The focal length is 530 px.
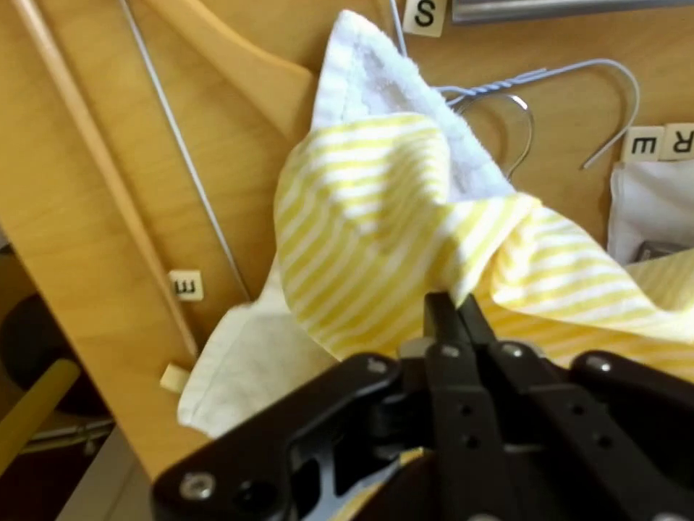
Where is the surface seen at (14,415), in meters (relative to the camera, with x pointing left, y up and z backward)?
(0.631, -0.294, -1.020)

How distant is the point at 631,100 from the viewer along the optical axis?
261mm

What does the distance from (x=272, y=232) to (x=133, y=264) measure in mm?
85

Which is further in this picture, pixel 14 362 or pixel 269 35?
pixel 14 362

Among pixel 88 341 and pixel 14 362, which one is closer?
pixel 88 341

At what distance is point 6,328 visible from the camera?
120.0cm

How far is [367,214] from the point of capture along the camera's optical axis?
190 millimetres

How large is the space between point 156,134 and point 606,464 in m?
0.263

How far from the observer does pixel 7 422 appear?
3.275ft

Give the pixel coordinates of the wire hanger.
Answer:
(496,85)

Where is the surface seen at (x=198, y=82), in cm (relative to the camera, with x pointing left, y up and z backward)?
(7.4, 8.9, -26.9)

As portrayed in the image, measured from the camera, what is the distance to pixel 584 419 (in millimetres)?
93

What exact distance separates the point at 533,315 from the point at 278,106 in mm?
162

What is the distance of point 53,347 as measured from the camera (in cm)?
121.3

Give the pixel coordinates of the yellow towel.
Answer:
(347, 282)

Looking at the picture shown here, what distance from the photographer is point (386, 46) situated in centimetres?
24.6

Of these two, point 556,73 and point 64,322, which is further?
point 64,322

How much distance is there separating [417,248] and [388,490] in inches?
3.77

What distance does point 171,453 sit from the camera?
38.9 cm

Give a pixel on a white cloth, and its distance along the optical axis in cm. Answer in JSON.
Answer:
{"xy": [362, 80], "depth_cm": 25.3}
